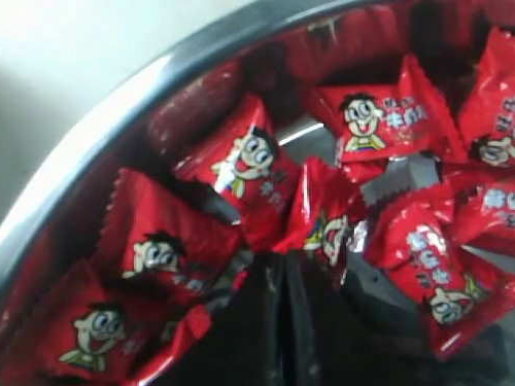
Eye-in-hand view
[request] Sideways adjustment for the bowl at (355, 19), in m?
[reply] 0.015 m right
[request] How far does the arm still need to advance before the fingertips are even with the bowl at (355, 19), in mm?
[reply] 12 mm
